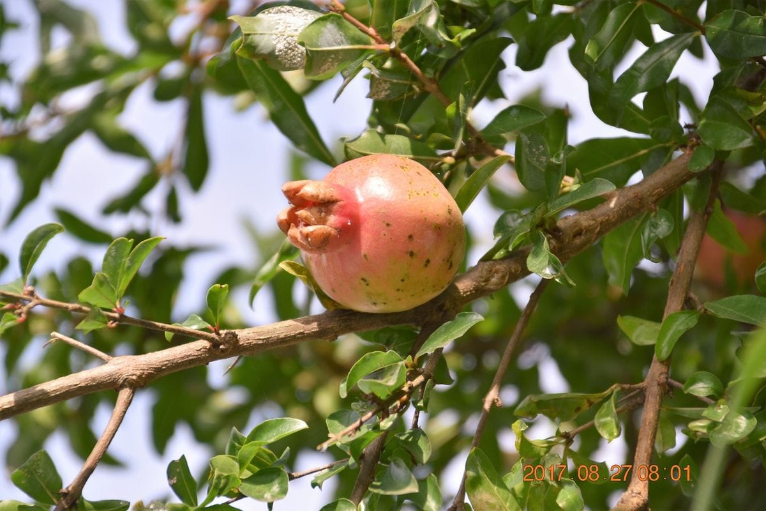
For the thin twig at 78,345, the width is 3mm.
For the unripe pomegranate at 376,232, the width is 69mm.
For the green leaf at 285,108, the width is 20mm.
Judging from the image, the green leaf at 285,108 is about 73mm long.
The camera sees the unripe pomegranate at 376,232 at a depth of 541mm.
